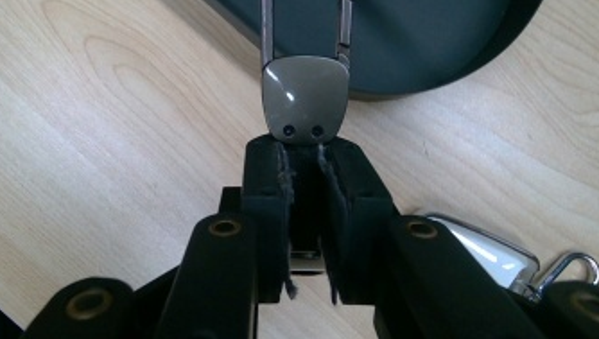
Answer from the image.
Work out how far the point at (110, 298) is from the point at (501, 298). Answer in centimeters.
5.8 cm

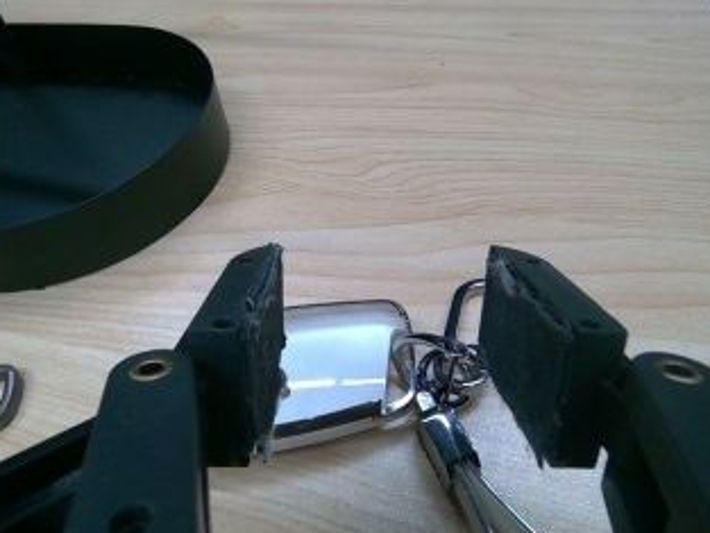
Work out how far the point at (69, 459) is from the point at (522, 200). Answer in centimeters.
17.6 cm

